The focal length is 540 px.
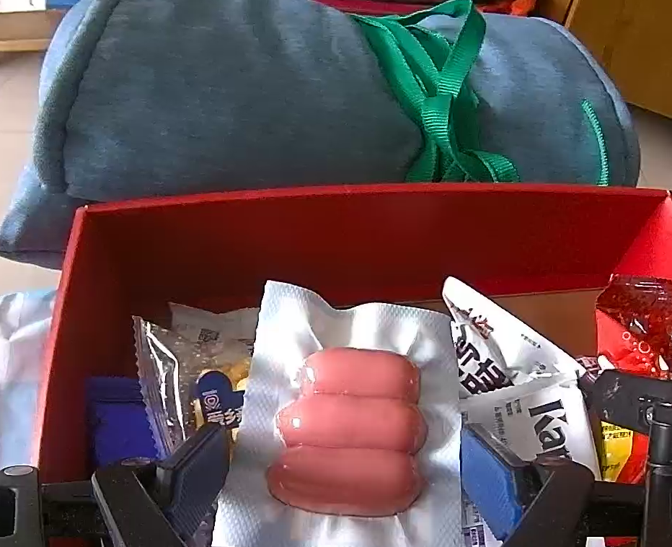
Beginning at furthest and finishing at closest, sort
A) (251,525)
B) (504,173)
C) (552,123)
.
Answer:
(552,123), (504,173), (251,525)

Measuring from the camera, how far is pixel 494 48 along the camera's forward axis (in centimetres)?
32.6

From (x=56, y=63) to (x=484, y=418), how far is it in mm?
243

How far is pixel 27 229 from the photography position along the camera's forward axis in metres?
0.220

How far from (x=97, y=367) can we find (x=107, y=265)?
46mm

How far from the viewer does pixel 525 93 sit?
0.302 m

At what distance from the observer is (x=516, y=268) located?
0.259 meters

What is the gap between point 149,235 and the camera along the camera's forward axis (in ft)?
0.702

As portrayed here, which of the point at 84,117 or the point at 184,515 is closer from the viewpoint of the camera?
the point at 184,515

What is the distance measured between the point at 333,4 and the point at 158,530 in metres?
0.743

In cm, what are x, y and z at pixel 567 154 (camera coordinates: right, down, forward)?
(13.7, -7.3, 29.4)

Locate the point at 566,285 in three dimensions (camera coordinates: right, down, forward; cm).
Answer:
(12.5, 0.5, 27.3)

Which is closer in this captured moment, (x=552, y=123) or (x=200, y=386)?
(x=200, y=386)

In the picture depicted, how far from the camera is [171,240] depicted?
0.715 feet

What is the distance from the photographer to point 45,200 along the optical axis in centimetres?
22.1

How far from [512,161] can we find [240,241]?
0.163 m

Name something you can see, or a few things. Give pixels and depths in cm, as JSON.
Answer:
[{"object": "yellow-blue packet", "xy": [203, 380], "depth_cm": 15.7}, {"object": "red box", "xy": [377, 228], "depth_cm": 23.0}]

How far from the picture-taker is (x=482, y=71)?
1.024ft
